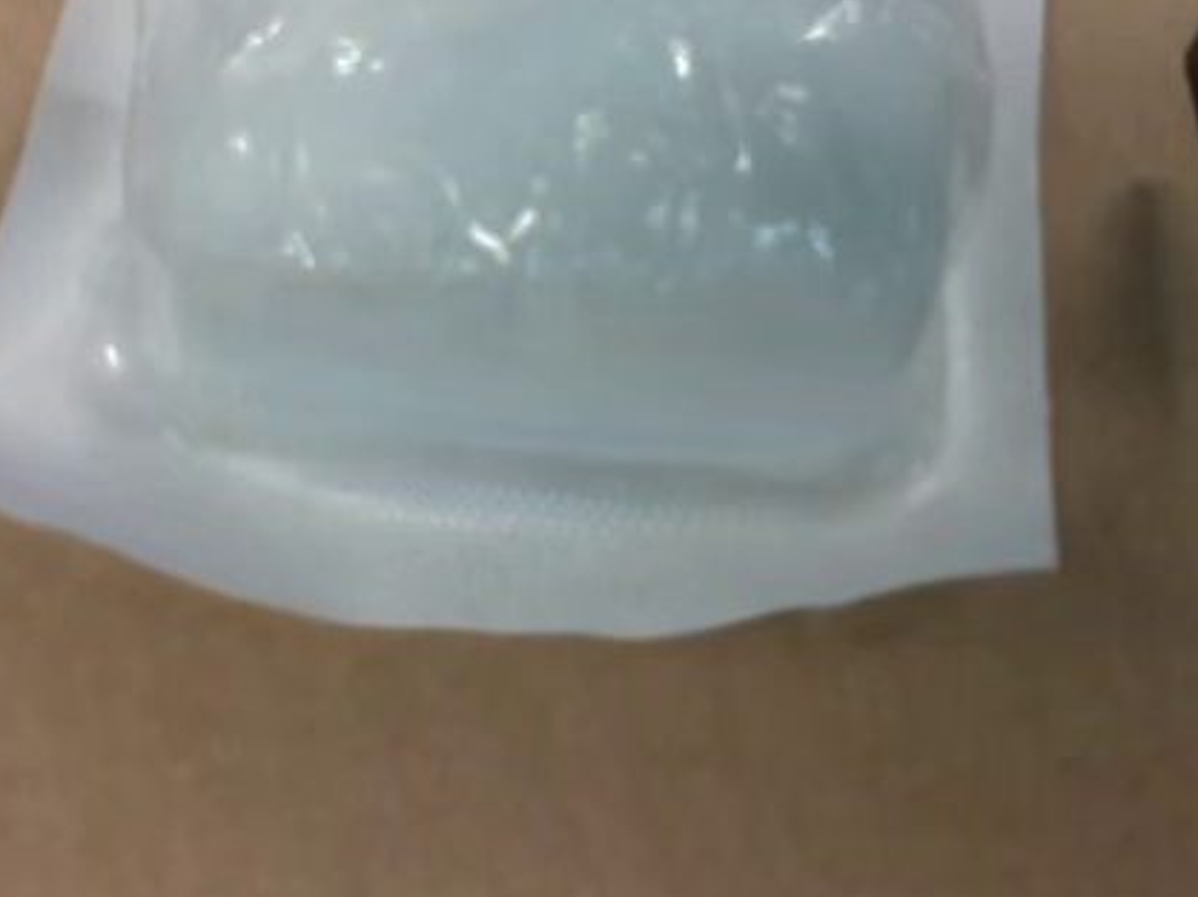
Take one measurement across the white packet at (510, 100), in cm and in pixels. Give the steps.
Real size ~ 7.2 cm
Edges: (45, 92), (1036, 110)
Apparent size = sqrt((1036 - 45)**2 + (110 - 92)**2) = 991 px
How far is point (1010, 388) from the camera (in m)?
0.119
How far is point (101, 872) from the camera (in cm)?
10.6
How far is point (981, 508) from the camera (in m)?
0.116
